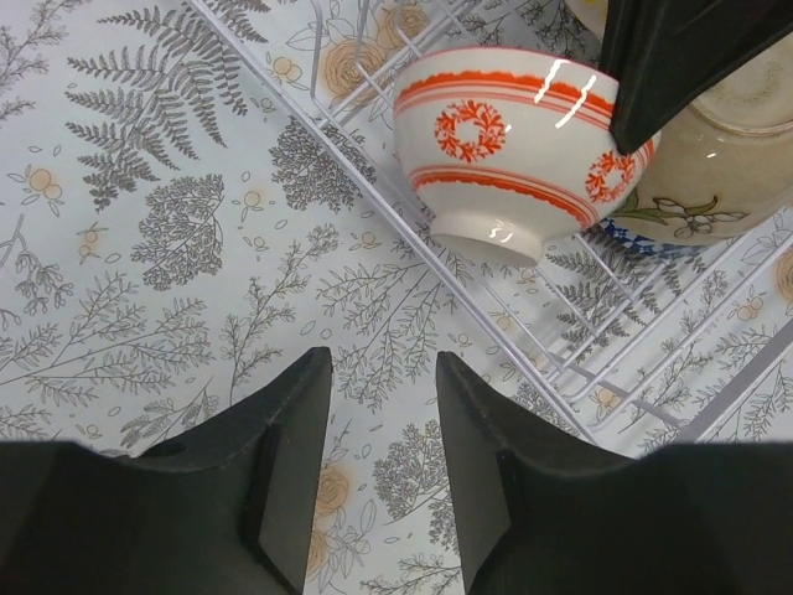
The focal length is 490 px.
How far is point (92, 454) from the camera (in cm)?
3.5
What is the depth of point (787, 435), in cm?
31.0
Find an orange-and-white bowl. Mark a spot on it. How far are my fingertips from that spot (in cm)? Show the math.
Where the fingertips would meet: pixel (382, 360), depth: about 14.9 cm
Orange-and-white bowl: pixel (513, 160), depth: about 16.9 cm
Ahead = object depth - fingertip depth = 16.9 - 14.9 = 2.0 cm
Right of the fingertips: about 4.6 cm
Down from the fingertips: about -6.7 cm
Distance = sqrt(ahead^2 + right^2 + down^2) = sqrt(2.0^2 + 4.6^2 + (-6.7)^2) = 8.4 cm
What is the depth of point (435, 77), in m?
0.173
